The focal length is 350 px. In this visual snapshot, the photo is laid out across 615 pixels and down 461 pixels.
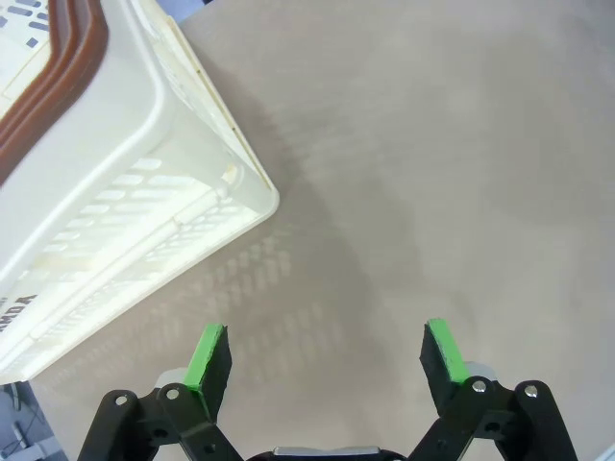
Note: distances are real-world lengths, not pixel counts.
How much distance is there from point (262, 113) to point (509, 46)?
0.761 ft

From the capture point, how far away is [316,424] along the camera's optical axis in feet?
0.793

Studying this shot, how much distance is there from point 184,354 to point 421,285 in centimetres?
19.5

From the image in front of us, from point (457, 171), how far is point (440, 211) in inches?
1.36

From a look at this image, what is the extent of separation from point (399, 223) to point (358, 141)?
6.9 cm

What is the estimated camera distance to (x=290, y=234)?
260mm

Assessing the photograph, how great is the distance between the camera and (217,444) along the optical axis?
74 millimetres

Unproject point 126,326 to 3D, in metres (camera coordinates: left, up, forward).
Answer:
(0.161, -0.080, 0.277)

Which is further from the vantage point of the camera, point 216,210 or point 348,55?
point 348,55

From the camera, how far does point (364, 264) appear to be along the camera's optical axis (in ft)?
0.814

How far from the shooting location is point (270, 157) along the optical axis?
269 mm

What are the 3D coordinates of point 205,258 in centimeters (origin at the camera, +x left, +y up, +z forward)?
(8.0, -1.8, 26.9)

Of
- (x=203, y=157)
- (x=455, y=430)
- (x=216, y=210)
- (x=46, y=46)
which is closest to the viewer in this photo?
(x=455, y=430)

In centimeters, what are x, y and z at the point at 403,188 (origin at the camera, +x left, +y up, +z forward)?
(-7.1, 3.5, 24.9)

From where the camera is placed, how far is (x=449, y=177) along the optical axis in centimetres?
24.3

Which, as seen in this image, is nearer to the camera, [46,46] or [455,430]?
[455,430]

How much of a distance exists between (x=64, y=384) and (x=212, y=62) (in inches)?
14.32

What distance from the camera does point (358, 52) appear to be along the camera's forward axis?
266 millimetres

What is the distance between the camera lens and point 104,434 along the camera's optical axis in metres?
0.071

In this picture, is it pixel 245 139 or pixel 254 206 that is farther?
pixel 245 139

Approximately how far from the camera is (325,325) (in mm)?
249

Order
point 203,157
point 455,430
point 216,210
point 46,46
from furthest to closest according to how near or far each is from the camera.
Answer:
point 46,46 > point 216,210 > point 203,157 > point 455,430

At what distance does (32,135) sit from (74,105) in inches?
0.59
